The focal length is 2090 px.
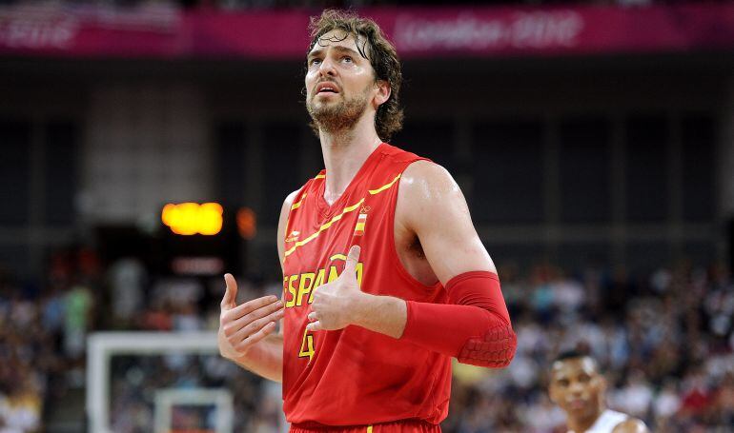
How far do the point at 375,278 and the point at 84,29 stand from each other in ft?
101

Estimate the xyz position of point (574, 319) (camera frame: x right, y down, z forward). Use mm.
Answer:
(3260, 1619, 32906)

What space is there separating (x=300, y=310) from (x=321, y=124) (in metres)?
0.65

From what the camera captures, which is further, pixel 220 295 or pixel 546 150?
pixel 546 150

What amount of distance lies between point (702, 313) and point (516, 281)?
4.10m

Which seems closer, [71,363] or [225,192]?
[71,363]

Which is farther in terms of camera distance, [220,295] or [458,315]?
[220,295]

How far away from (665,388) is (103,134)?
1572 cm

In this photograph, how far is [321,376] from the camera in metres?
6.59

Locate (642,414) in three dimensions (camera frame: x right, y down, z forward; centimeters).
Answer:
(369, 265, 2798)

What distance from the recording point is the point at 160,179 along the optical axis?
1586 inches

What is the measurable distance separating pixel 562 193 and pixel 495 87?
2515 mm

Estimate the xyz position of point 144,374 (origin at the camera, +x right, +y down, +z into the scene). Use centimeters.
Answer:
(-273, 194, 2569)

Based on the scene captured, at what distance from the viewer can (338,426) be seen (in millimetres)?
6520

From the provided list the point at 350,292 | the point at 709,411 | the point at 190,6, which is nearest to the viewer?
the point at 350,292

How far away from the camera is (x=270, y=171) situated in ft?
139

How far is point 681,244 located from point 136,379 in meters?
17.7

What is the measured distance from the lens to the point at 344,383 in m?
6.46

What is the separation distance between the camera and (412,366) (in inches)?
255

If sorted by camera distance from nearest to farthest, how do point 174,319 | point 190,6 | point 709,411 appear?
point 709,411 < point 174,319 < point 190,6

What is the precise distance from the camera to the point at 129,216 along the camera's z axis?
3994cm

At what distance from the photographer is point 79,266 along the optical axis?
124 feet

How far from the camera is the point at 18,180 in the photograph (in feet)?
138
